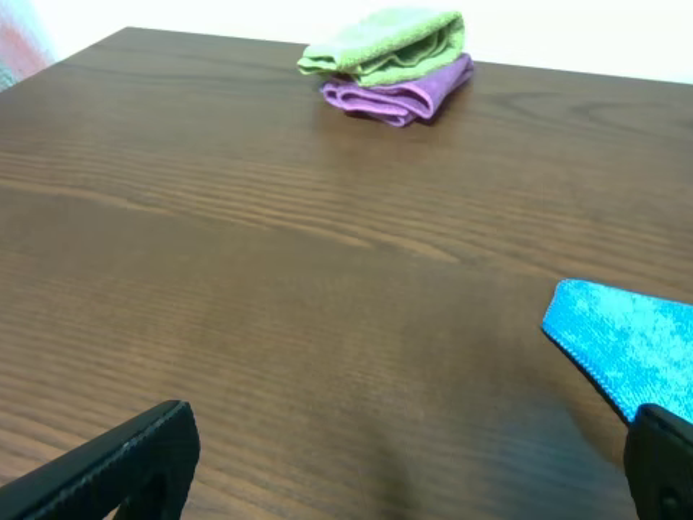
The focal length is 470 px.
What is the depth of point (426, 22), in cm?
44.6
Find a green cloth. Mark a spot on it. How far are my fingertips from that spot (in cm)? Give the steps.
Where the fingertips would meet: at (402, 427), depth ~ 9.5 cm
Green cloth: at (406, 42), depth ~ 43.9 cm
Forward = object depth - fingertip depth = 43.9 - 9.5 = 34.4 cm
Right of the fingertips ~ 0.0 cm
Down from the fingertips ~ -23.9 cm
Distance = sqrt(forward**2 + right**2 + down**2) = sqrt(34.4**2 + 0.0**2 + (-23.9)**2) = 41.9 cm
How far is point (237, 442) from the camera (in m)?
0.233
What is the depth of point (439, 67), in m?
0.472
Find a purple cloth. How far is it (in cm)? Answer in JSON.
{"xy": [396, 103], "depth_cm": 43.9}
